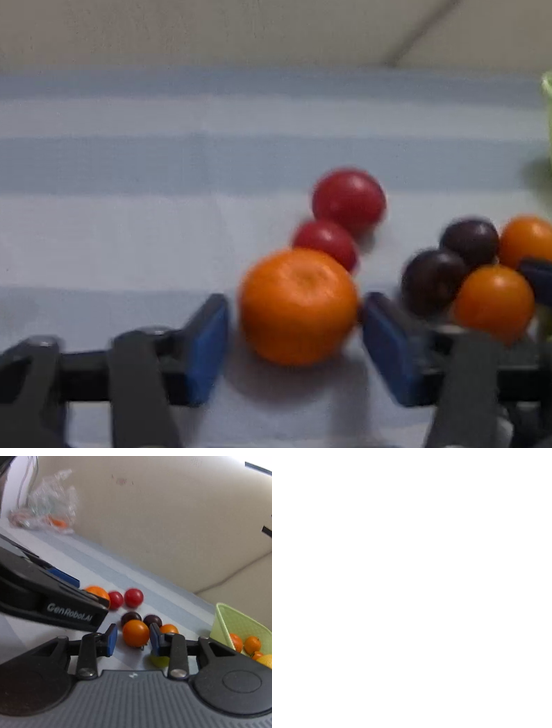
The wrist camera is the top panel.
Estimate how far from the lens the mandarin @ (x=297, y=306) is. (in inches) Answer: 5.9in
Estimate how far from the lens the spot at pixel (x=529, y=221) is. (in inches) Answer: 7.7in
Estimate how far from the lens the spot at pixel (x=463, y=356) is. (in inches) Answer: 3.6in
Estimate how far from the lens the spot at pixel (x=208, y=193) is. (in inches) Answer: 9.5in
